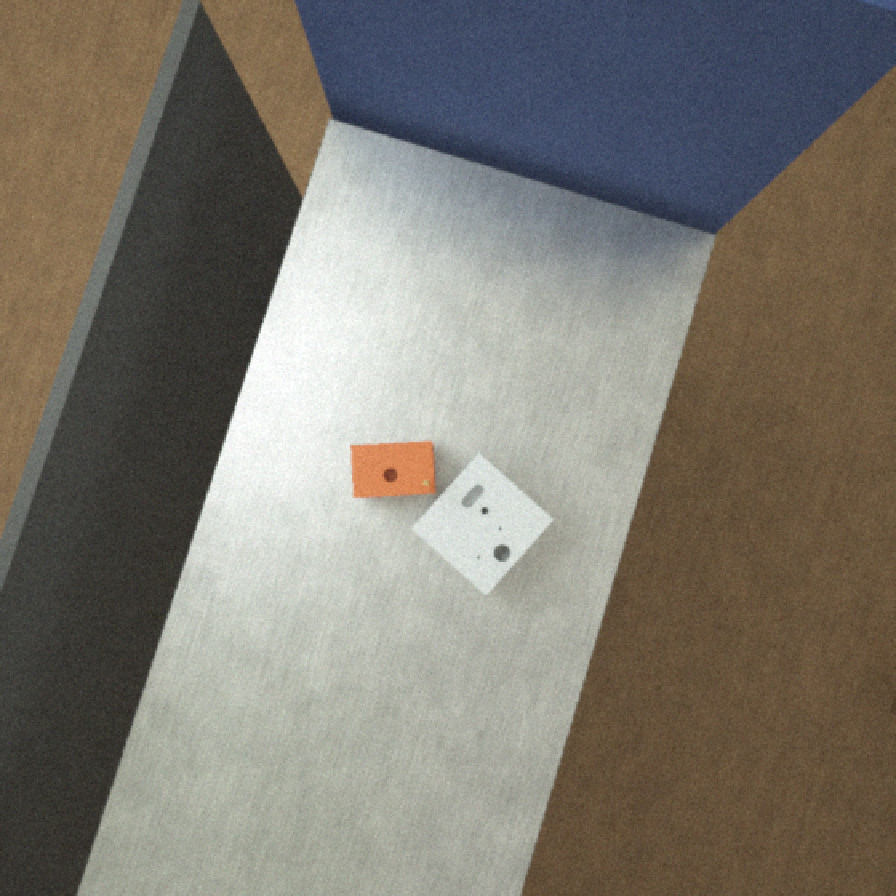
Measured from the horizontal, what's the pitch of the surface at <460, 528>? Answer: 0 deg
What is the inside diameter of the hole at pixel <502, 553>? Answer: 2 cm
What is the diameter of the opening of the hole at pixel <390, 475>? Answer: 2 cm
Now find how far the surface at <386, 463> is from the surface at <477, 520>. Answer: 14 cm
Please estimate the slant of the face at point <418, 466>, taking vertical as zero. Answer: 90 deg
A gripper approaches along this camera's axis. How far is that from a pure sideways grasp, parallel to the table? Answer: 87 deg
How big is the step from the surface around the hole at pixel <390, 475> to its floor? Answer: 2 cm
